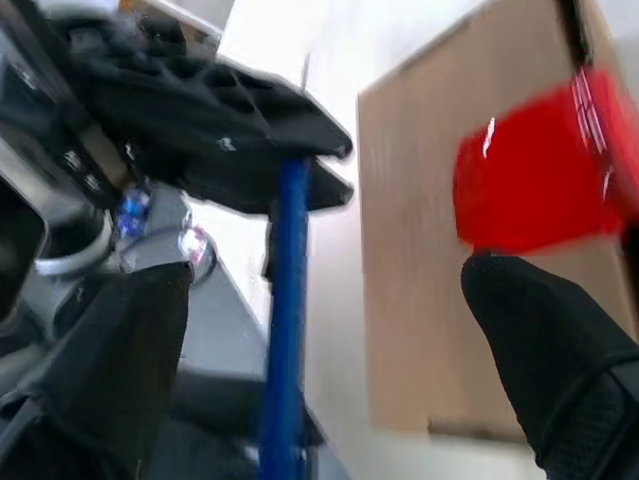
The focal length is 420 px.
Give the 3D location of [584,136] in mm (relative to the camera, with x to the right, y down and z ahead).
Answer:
(71, -28, 112)

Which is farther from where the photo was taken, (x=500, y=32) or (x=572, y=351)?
(x=500, y=32)

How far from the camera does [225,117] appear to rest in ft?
0.33

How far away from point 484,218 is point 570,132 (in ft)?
0.11

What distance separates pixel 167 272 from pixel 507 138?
0.11m

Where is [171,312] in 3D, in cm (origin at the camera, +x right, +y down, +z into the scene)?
(-3.0, 1.5, 8.6)

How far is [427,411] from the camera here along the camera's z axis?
14.1 cm

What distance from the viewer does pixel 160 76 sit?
0.10 m

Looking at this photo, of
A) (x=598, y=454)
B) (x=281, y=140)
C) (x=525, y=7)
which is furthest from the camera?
(x=525, y=7)

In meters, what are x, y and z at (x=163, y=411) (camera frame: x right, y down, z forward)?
(-0.030, 0.032, 0.078)

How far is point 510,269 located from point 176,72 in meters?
0.09

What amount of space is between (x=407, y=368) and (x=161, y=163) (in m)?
0.11

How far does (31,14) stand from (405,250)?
132 millimetres

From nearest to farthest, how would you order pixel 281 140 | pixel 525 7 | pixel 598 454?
1. pixel 598 454
2. pixel 281 140
3. pixel 525 7

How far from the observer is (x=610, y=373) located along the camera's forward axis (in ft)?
0.19

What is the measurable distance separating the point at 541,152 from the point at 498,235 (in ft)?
0.09

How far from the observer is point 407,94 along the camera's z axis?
176 millimetres

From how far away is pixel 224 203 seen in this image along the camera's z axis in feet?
0.46

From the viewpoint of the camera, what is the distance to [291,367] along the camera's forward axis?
0.324ft

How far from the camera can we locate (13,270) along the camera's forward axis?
12.3 centimetres

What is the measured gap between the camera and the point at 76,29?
0.12 metres

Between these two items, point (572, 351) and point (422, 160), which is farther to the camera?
point (422, 160)
